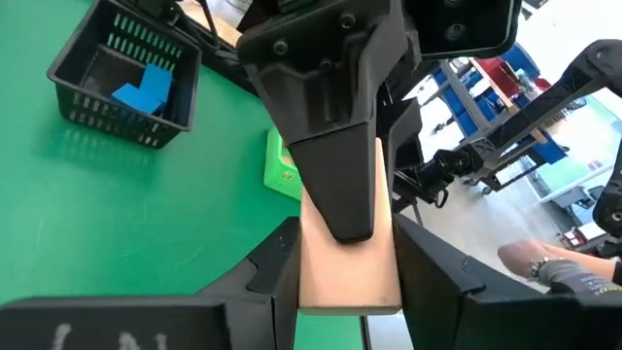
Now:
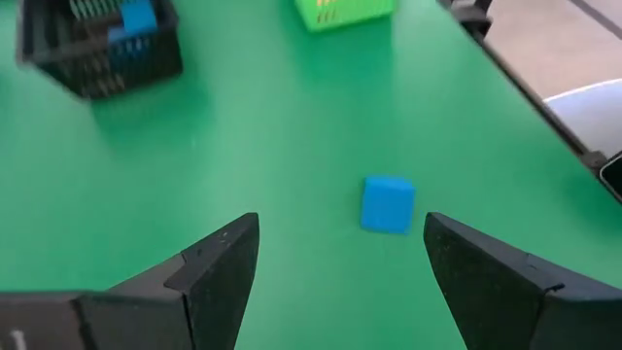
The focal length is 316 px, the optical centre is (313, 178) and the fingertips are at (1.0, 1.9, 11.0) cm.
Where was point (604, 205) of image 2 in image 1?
out of view
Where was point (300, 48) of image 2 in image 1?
[250, 193]
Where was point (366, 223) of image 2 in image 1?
out of view
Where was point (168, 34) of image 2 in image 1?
[173, 131]
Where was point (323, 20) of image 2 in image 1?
[276, 185]
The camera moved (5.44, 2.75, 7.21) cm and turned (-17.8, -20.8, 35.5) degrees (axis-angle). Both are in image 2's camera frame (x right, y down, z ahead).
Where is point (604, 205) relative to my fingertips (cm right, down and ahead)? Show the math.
Match in image 1: out of view, so can't triangulate
Depth by eye ~ 21.0 cm
Right of the camera ~ 19.7 cm
Down from the camera ~ 1.9 cm
From the fingertips = (right, down, depth) - fingertips = (19.7, 1.9, 21.0) - (1.0, 1.9, 11.0) = (18.7, 0.0, 10.0) cm
Between the fingers? no
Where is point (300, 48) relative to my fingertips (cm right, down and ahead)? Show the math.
Match in image 1: (250, 193)
Lens distortion: small
Without the rotation = (250, 193) rotated by (17.8, 20.8, -35.5) degrees = (350, 98)
Shift in x = 350 - 300 = 50 px
Pixels from centre = 350 - 313 = 37 px
Depth = (focal length * move right - pixels from centre * move ahead) / shift = (316 * 5.44 - 37 * 7.21) / 50 = (1719.04 - 266.77) / 50 = 1452.27 / 50 = 29.0 cm
Right of the camera = (x - centre x) * depth / focal length = (300 - 313) * 29.0 / 316 = -1.2 cm
Down from the camera = (y - centre y) * depth / focal length = (48 - 178) * 29.0 / 316 = -11.9 cm
From the fingertips = (right, down, depth) - fingertips = (-1.2, -11.9, 29.0) - (1.0, 1.9, 11.0) = (-2.2, -13.8, 18.0) cm
Between the fingers? no
